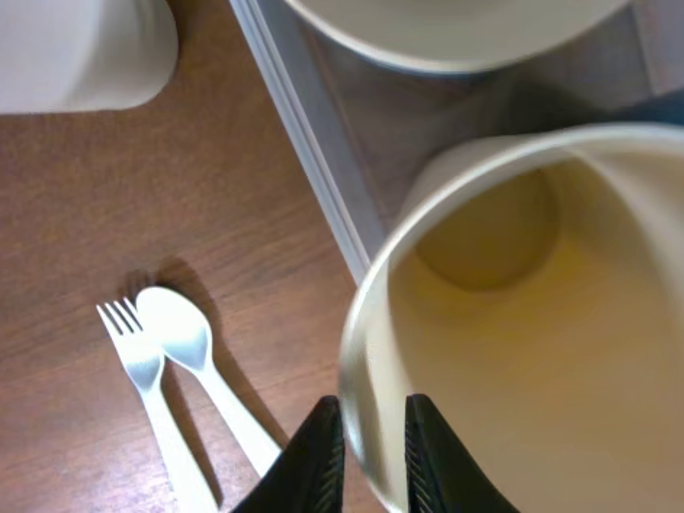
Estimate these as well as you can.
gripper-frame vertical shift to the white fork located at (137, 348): down 0.10 meters
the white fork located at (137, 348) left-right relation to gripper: left
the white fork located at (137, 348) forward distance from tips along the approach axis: 0.15 meters
